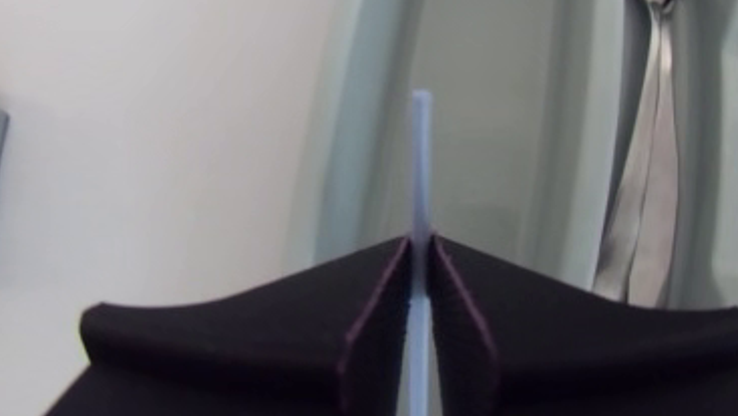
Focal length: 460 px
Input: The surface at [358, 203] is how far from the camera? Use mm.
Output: approximately 172 millimetres
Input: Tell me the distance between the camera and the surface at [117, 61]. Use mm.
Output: approximately 229 millimetres
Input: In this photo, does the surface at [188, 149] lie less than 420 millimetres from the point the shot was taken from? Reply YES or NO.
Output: YES
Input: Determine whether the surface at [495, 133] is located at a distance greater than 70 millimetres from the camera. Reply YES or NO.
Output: YES
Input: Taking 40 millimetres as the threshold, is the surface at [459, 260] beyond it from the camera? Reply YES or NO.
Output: YES
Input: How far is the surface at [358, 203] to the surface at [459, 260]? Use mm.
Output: approximately 95 millimetres
